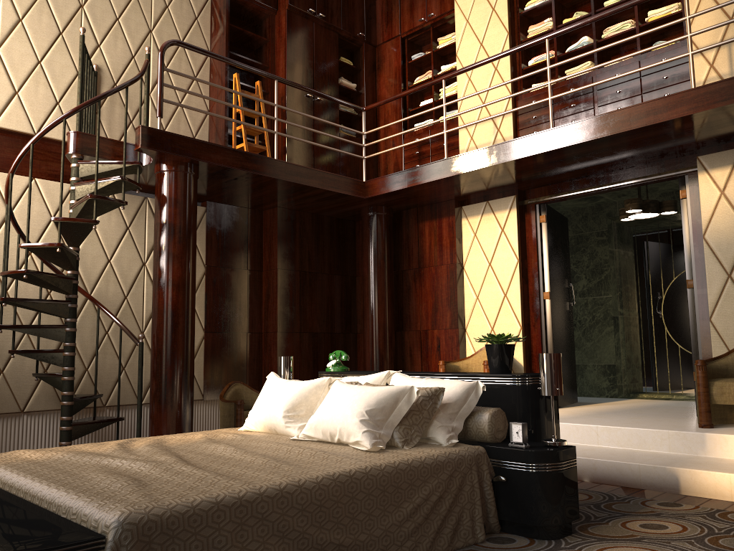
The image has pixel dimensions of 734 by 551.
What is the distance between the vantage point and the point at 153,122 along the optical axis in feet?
18.4

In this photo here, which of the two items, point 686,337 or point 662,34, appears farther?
point 686,337

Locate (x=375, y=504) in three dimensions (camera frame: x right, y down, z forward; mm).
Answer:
(31, 794, 2210)

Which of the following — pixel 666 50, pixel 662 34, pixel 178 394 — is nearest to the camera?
pixel 178 394

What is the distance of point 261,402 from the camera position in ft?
10.3

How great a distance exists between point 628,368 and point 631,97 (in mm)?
2924

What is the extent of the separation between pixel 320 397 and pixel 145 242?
10.1ft

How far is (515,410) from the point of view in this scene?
2961 mm

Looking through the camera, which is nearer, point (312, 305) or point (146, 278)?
point (146, 278)

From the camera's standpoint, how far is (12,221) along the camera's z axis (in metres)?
4.48

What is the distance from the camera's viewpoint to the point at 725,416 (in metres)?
4.16

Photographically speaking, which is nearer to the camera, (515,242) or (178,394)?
(178,394)

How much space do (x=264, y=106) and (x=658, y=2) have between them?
3633 millimetres

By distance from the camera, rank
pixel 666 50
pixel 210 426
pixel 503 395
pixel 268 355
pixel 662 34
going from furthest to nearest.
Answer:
1. pixel 268 355
2. pixel 210 426
3. pixel 662 34
4. pixel 666 50
5. pixel 503 395

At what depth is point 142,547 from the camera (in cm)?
162

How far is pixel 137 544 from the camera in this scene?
1607 mm

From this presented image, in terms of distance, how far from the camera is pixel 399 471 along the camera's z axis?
2.31 metres

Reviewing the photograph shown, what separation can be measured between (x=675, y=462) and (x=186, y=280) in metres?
3.39

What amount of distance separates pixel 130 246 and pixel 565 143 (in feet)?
11.7

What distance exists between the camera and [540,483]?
2594 mm

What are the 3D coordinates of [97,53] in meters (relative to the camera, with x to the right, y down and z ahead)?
(-2.25, -1.86, 5.32)

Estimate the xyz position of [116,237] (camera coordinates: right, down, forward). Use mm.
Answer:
(-2082, -313, 5284)

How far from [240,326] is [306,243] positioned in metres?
1.07
